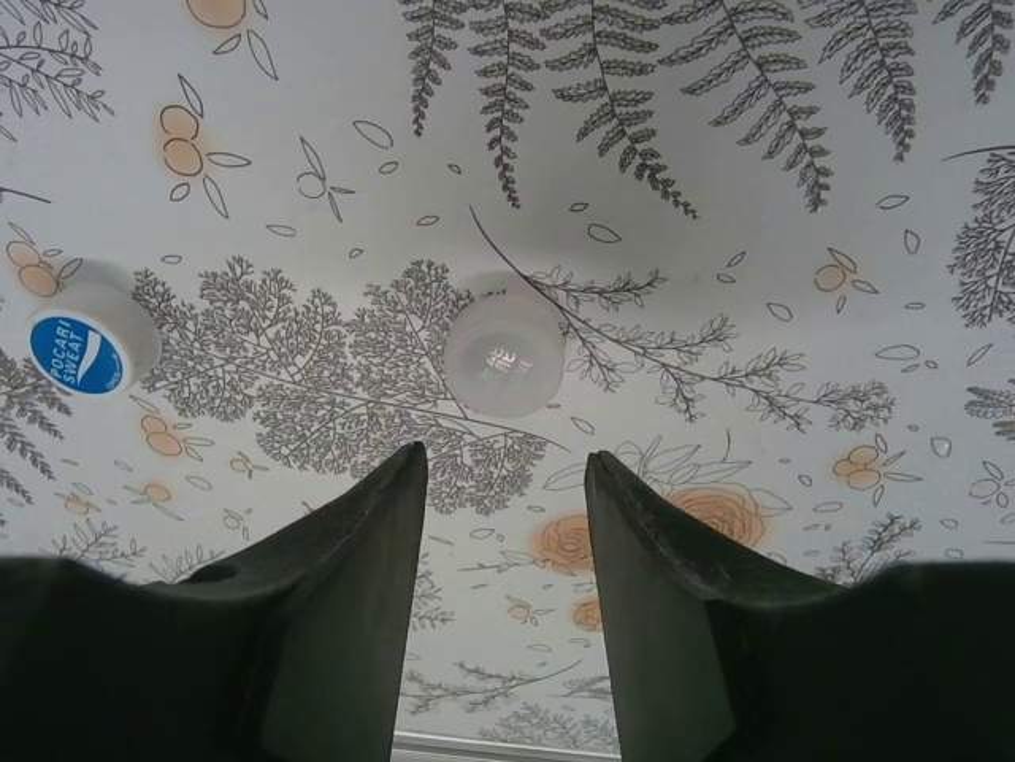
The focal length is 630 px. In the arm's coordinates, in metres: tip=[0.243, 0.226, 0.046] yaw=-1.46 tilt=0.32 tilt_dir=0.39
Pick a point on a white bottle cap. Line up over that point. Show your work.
White bottle cap: pixel (92, 340)
Going straight down, the gripper lands at: (516, 381)
Error right in the picture ≈ -0.111 m
Error up in the picture ≈ 0.017 m
Picture right, in the arm's axes = (cos(yaw), sin(yaw)) = (cos(-1.46), sin(-1.46)) = (0.111, -0.994)
Picture up, in the arm's axes = (-sin(yaw), cos(yaw)) = (0.994, 0.111)
Move = error right * picture right + error up * picture up = -0.111 * (0.111, -0.994) + 0.017 * (0.994, 0.111) = (0.005, 0.112) m
New position = tip + move = (0.243, 0.226) + (0.005, 0.112) = (0.248, 0.338) m
Distance to move = sqrt(0.005^2 + 0.112^2) = 0.112 m
Already lined up (within 0.02 m)? 0.112 >= 0.02, so no
